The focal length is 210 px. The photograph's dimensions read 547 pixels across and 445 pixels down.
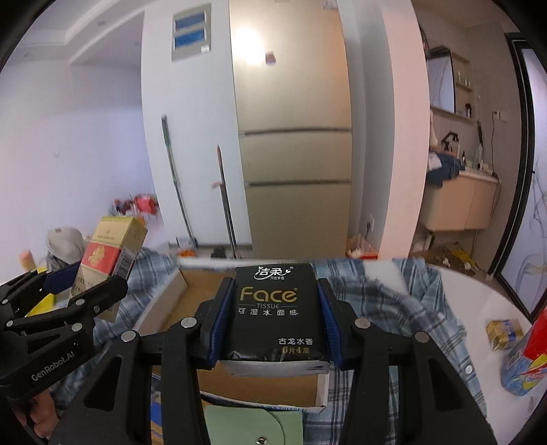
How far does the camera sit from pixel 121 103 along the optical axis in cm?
208.2

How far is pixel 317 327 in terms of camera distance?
3.30 inches

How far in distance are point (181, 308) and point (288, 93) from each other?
89.3 centimetres

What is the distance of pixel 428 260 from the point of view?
140.7cm

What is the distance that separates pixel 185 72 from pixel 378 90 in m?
1.334

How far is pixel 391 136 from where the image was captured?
905mm

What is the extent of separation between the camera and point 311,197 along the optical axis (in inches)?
39.15

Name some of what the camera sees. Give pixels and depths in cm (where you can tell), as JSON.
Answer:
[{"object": "white wall", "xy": [85, 136]}, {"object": "beige vanity cabinet", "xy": [458, 202]}, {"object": "open cardboard box", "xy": [170, 301], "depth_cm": 29.5}, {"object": "black tissue pack", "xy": [271, 312], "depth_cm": 9.3}, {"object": "red bottle", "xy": [537, 335]}, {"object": "small gold carton", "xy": [504, 330]}]

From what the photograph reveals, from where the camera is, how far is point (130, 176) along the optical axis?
2584 millimetres

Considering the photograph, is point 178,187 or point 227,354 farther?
point 178,187

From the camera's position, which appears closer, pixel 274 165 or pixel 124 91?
pixel 274 165

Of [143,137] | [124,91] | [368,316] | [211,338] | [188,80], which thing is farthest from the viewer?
[143,137]

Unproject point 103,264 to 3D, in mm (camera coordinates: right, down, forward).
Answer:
(-132, 28, 123)

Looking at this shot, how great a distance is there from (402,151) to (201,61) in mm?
1458

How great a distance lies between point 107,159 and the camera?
6.927 ft

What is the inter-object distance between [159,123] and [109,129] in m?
1.636

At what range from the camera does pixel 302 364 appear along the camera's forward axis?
0.072 meters

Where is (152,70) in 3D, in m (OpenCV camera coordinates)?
(-0.957, -1.260, 1.115)
